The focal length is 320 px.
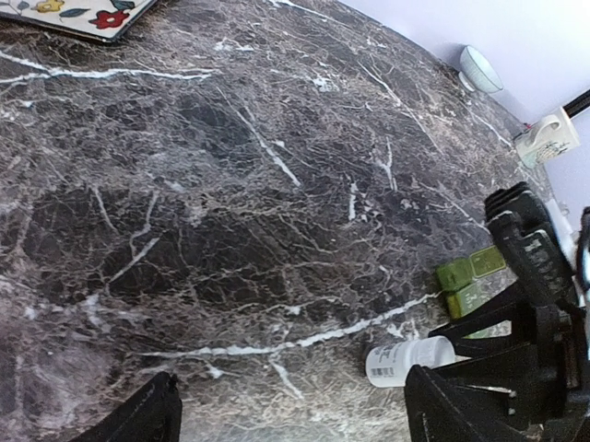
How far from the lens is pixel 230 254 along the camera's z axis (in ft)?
0.706

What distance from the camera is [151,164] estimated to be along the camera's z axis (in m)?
0.213

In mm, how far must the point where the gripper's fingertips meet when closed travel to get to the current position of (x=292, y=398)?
123

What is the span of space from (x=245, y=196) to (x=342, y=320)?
0.120 metres

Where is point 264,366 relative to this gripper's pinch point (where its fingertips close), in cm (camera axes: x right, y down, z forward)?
(-1.8, 4.3, 10.4)

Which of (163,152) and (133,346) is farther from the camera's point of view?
(163,152)

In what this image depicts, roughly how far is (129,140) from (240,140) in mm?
89

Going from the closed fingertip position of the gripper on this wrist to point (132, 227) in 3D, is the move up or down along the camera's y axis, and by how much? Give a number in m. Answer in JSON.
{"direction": "up", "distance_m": 0.050}

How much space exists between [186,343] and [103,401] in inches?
2.61

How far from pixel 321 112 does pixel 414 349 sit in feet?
0.766

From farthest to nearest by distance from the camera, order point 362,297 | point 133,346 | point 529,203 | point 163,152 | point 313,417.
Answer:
point 362,297 > point 163,152 > point 313,417 > point 133,346 > point 529,203

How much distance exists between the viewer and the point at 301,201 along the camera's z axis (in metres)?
0.256

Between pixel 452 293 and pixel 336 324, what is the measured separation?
0.438 ft

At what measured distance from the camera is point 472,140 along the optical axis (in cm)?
44.6

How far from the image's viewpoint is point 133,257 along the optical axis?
18.6 cm

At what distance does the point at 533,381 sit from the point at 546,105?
890 mm

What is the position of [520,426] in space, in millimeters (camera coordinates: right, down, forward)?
(130, 114, 116)

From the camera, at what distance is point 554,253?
8.6 centimetres

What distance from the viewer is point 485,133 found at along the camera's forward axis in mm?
487

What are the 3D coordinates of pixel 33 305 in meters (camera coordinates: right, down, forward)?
(-0.156, 0.051, 0.146)

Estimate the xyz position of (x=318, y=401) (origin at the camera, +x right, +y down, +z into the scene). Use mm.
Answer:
(22, 129, 202)

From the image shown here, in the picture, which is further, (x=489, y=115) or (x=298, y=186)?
(x=489, y=115)

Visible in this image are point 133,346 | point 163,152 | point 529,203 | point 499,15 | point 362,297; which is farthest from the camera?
point 499,15

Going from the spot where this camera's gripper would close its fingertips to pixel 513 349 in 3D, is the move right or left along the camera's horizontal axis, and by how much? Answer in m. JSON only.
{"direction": "right", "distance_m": 0.111}

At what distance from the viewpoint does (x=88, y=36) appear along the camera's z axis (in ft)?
0.667

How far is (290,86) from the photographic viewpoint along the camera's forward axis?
0.302 m

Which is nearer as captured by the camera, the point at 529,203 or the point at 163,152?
the point at 529,203
